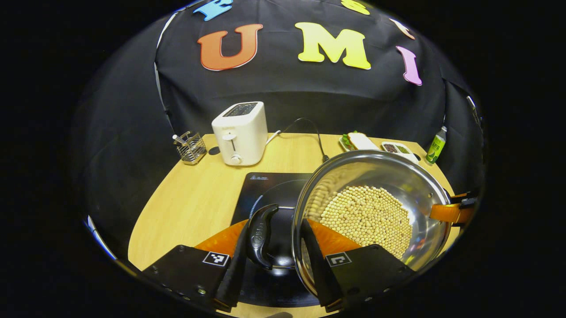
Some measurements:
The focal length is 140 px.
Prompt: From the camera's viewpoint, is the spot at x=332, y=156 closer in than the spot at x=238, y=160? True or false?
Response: False.

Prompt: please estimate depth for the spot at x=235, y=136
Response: 12.9 inches.

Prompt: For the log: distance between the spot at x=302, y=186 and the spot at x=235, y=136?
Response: 8.1 inches.

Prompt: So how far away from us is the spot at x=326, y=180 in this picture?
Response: 7.5 inches.

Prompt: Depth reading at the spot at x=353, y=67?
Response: 16.7 inches.

